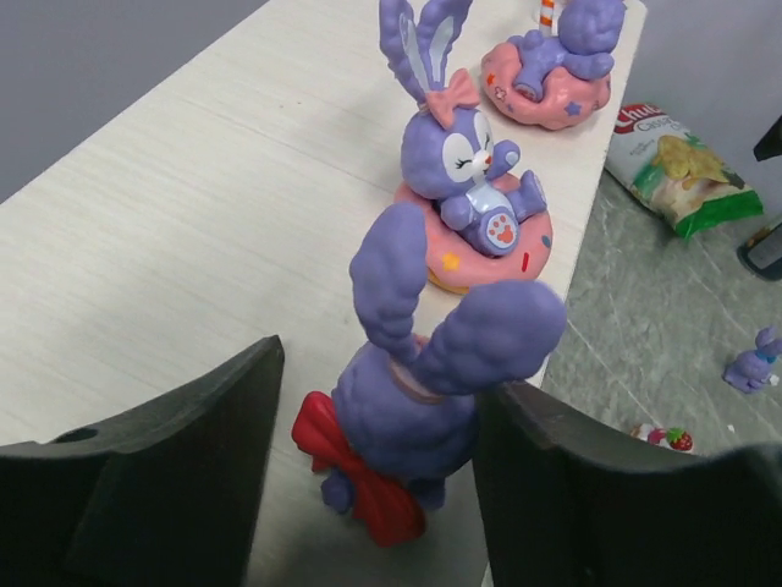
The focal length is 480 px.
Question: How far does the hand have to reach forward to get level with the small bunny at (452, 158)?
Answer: I'd say 5.0 cm.

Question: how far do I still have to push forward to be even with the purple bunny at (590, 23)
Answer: I'd say 14.5 cm.

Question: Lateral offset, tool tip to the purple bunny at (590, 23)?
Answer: Something like 9.3 cm right.

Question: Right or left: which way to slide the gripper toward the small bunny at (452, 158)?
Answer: Looks like right.

